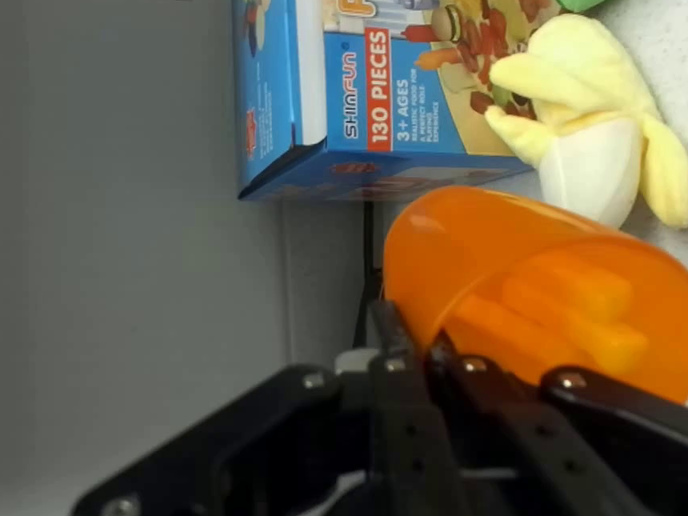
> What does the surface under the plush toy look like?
Pale and lightly speckled
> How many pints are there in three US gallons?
There are 24 pints in three US gallons.
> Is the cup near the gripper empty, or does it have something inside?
It has something inside
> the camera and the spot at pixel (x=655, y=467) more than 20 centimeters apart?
No.
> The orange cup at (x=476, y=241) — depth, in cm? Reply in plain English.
The z-distance from the camera to the orange cup at (x=476, y=241) is 15.3 centimeters.
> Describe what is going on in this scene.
A black gripper is at an orange cup with yellow-orange sticks inside it. Behind the cup are a yellow and white banana-like plush toy and a blue toy box marked 130 pieces. A plain grey area fills the left side.
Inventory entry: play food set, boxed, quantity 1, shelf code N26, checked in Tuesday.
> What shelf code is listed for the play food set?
The shelf code listed is N26.
